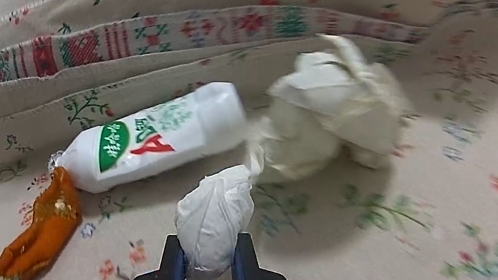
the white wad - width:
0.027m
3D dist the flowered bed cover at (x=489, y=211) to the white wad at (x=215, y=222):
0.128m
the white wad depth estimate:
0.118m
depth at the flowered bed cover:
0.122m
